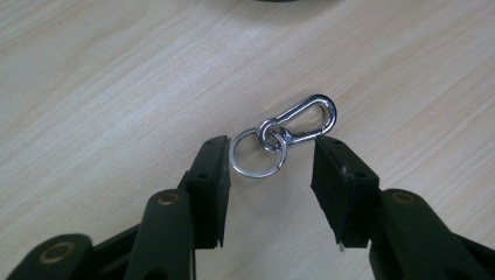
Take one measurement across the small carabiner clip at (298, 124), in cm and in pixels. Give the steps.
Real size ~ 4.8 cm
Edge pixels: (260, 145), (334, 106)
Apparent size = sqrt((334 - 260)**2 + (145 - 106)**2) = 84 px
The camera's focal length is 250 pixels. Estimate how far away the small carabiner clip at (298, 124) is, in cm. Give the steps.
Depth = focal length * real size / apparent size = 250 * 4.8 / 84 = 14.3 cm
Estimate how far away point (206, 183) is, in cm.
7.2
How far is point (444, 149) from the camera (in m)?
0.159
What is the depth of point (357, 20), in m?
0.148
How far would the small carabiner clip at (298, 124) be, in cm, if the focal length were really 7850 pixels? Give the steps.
Depth = focal length * real size / apparent size = 7850 * 4.8 / 84 = 448.6 cm
